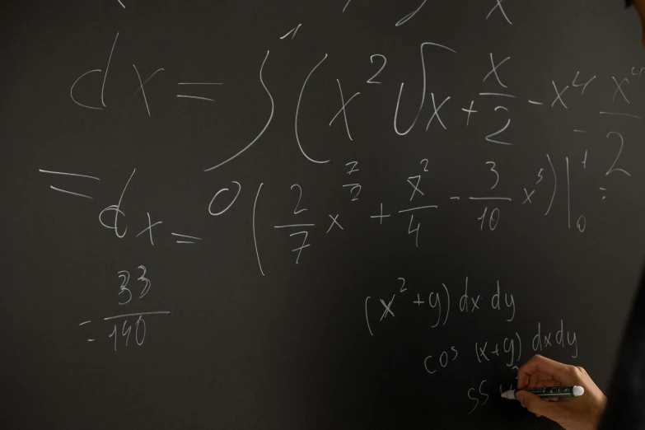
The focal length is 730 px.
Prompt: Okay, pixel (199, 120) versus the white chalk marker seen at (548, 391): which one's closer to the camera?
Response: pixel (199, 120)

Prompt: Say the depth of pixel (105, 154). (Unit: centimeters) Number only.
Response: 92.5

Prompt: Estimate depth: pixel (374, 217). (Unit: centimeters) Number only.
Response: 106.7

